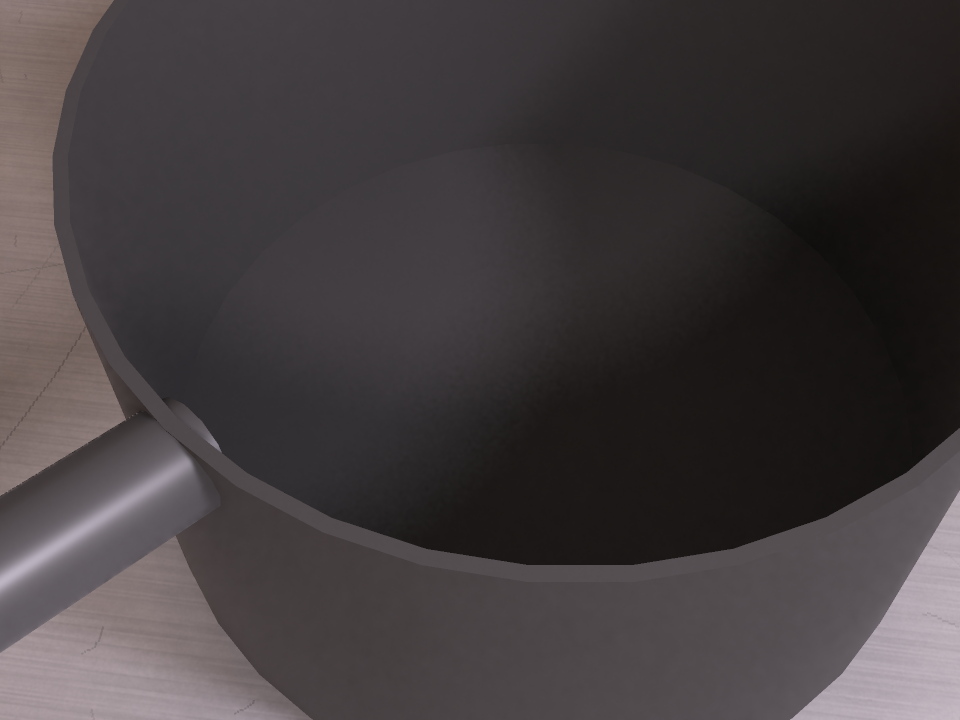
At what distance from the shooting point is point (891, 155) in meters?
0.375

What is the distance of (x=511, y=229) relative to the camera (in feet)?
1.407

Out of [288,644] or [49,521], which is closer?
[49,521]

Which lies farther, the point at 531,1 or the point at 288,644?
the point at 531,1

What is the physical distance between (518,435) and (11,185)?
0.170 metres

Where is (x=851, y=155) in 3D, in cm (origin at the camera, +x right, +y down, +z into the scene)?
(9.5, -5.2, 39.1)

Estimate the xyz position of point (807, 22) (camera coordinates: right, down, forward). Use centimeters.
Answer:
(8.1, -8.3, 37.6)

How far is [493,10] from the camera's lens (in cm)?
40.4

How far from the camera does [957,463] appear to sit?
0.267 m

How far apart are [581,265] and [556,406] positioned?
47 millimetres

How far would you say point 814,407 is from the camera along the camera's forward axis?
39.6 centimetres

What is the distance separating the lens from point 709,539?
0.375m

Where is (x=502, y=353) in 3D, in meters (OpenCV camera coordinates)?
(0.006, -0.002, 0.405)

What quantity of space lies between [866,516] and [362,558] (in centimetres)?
8.4

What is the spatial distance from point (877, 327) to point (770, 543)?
173mm

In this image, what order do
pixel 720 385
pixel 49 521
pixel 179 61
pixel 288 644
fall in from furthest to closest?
pixel 720 385 > pixel 179 61 > pixel 288 644 > pixel 49 521

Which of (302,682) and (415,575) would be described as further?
(302,682)

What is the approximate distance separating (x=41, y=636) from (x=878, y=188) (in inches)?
9.20

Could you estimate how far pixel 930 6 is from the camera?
1.115 ft

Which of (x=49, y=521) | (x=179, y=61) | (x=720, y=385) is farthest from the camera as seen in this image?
(x=720, y=385)

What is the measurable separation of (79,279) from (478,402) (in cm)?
14.0

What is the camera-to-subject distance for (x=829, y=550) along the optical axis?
25.8 cm

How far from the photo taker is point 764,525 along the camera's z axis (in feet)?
1.236
